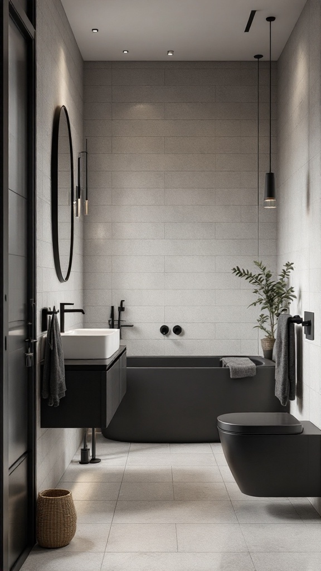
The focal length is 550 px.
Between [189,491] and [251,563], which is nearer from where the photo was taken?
[251,563]

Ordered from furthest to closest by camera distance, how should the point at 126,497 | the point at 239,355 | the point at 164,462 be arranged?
the point at 239,355
the point at 164,462
the point at 126,497

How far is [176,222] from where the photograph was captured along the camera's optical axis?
541cm

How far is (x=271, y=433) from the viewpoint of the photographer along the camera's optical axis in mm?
3381

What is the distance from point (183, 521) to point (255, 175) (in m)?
3.34

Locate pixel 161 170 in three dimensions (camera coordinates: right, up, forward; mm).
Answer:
(8, 1116, 5406)

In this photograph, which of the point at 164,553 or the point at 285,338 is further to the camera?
the point at 285,338

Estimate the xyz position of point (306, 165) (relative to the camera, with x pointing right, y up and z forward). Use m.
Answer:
(1.07, 0.89, 4.09)

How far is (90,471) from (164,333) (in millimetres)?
1630

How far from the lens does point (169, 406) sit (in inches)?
185

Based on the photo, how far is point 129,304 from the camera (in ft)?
17.7

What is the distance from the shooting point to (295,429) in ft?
11.2

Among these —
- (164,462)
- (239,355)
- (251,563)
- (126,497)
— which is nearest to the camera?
(251,563)

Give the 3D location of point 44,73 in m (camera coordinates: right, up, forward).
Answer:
(-0.75, 1.37, 3.59)

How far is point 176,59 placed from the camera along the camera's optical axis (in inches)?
211

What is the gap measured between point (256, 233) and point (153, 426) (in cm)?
208

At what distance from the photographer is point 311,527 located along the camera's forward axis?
10.6ft

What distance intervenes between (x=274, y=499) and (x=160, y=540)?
3.16 ft

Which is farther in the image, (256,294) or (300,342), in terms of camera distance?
(256,294)

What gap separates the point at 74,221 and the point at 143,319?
1.23 metres

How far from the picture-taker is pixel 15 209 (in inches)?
111

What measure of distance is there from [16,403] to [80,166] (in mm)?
2850

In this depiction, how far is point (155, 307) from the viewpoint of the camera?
213 inches
